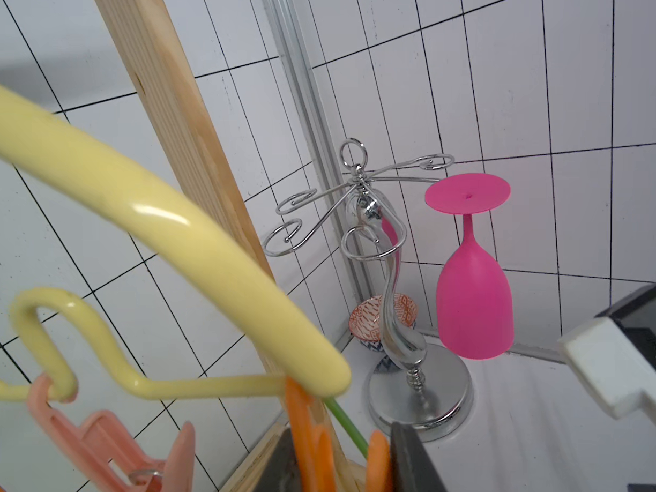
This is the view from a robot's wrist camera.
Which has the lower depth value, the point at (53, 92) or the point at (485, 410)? The point at (53, 92)
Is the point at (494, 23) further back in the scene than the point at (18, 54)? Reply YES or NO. YES
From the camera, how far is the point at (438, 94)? 46 cm
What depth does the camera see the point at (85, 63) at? 36 cm
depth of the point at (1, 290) 33 cm
